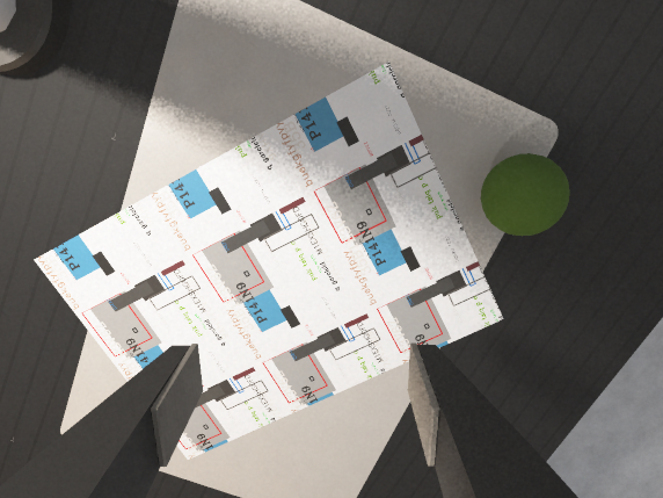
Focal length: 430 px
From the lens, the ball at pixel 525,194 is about 25.7 centimeters away.
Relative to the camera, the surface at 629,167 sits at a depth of 30.3 centimeters.
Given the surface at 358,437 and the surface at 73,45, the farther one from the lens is the surface at 358,437.
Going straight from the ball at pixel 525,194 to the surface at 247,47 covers 20.0 centimeters.
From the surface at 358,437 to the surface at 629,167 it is 29.7 centimeters.
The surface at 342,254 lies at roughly 32.3 centimeters from the camera.
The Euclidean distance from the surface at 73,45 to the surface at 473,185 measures 28.5 centimeters.
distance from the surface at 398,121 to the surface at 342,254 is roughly 10.3 centimeters
